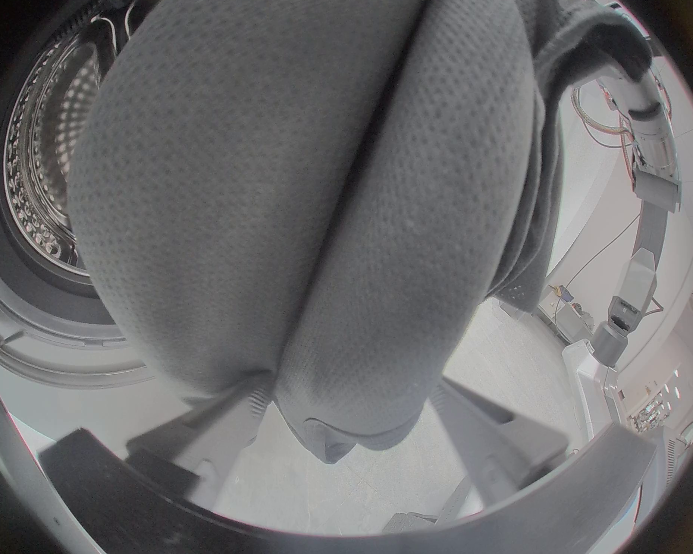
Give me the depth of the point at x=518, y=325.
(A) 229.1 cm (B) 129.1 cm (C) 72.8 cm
B
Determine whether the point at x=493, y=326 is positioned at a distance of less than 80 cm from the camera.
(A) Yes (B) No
B
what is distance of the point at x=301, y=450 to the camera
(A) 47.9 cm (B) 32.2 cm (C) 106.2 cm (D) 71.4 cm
B
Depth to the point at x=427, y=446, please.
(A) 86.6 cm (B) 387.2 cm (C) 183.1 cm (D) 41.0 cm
D
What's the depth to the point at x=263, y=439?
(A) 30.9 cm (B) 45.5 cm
A
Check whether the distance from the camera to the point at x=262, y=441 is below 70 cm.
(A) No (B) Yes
B
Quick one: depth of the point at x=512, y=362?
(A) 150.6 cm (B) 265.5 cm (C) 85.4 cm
C
